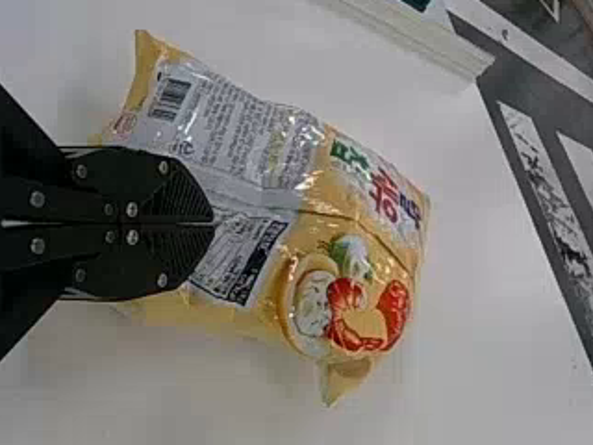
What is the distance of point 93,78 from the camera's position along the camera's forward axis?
0.286m

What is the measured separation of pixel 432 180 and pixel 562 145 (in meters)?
3.055

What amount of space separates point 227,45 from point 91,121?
0.150 meters

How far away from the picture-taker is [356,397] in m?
0.265

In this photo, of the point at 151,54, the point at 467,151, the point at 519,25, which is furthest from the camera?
the point at 519,25

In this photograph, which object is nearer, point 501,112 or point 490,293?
point 490,293

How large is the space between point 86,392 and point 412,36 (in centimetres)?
53.6

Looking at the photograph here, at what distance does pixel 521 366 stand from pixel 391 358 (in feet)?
0.513

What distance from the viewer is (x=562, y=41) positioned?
4.365 metres

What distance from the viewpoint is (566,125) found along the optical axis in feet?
10.091

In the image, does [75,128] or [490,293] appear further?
[490,293]

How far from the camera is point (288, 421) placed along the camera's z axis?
0.238 meters

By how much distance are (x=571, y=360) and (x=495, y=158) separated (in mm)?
265

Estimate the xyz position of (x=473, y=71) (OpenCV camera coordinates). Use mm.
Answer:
(272, -233, 592)

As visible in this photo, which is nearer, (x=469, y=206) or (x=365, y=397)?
(x=365, y=397)

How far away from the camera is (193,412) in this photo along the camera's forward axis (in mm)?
219

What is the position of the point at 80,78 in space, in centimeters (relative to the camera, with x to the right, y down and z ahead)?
(-14.2, -9.6, 28.1)

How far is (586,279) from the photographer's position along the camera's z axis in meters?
2.062

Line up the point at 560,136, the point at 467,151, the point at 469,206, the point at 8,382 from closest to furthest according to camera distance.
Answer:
the point at 8,382 < the point at 469,206 < the point at 467,151 < the point at 560,136

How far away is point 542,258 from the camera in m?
0.460

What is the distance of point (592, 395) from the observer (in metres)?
0.385

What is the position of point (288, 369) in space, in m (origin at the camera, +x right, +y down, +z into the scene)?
(-0.005, 0.092, 0.253)

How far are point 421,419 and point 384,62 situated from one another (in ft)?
1.313
